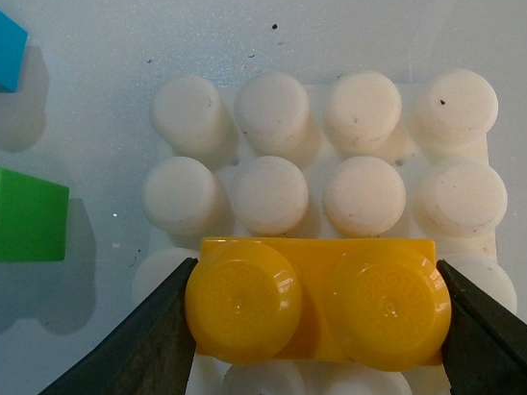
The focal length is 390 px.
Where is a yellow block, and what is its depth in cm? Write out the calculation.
Position in the image: (318, 312)
Edge pixels: (184, 301), (450, 306)
Span in the image = √((450 − 184)² + (306 − 301)²) = 266 px
Actual span ≈ 5.5 cm
Distance from the camera = focal length × actual span / span in the image = 390 × 5.5 / 266 = 8.1 cm
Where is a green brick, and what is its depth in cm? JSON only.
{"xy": [16, 214], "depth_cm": 12.9}
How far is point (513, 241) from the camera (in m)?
0.14
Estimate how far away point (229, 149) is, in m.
0.14
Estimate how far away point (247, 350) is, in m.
0.08
